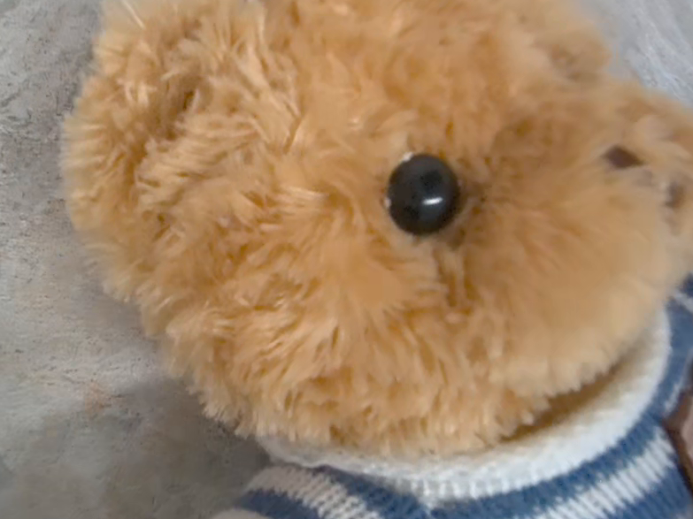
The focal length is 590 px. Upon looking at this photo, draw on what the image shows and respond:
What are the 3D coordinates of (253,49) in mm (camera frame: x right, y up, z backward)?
(-23, 47, -142)

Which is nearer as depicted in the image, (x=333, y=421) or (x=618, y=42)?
(x=333, y=421)

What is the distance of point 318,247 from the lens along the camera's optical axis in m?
0.133

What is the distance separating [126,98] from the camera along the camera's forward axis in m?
0.144

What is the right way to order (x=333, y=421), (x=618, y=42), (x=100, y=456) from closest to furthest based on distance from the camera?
1. (x=333, y=421)
2. (x=100, y=456)
3. (x=618, y=42)

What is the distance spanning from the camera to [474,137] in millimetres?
144

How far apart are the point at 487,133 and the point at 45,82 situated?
0.425 feet

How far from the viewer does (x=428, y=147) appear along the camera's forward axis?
0.467 feet

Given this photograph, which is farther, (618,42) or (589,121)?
(618,42)

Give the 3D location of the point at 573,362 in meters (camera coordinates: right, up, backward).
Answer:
(0.044, -0.020, -0.133)

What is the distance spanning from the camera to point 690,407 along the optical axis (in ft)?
0.525

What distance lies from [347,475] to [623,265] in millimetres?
69

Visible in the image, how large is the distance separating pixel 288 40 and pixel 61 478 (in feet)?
0.407

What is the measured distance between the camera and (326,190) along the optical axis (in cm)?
13.6

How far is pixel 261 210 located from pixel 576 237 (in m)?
0.066

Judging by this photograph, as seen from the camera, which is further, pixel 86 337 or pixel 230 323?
pixel 86 337

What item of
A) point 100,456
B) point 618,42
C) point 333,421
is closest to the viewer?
point 333,421

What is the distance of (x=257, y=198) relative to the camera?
0.445 ft

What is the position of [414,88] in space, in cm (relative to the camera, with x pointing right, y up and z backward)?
(1.4, 3.6, -14.4)

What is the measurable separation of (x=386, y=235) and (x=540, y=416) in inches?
1.86

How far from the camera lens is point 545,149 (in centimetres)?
14.2

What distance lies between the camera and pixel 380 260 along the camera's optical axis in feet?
0.442

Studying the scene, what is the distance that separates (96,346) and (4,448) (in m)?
0.036
